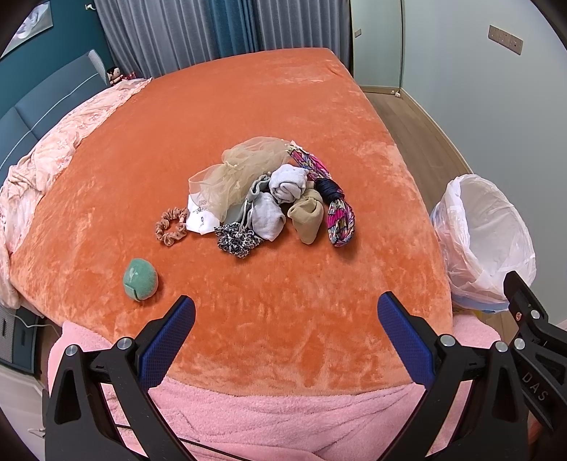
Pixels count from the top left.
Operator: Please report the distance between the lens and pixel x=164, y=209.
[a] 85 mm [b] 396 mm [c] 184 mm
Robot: b
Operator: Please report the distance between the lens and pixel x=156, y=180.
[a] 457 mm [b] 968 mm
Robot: a
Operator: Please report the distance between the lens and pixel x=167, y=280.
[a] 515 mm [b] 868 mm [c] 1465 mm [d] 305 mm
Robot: d
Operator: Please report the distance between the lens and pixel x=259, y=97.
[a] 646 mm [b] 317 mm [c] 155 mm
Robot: a
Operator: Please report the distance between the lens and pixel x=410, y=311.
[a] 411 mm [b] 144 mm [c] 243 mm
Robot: c
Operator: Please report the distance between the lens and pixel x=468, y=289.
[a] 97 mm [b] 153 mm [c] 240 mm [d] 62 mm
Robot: c
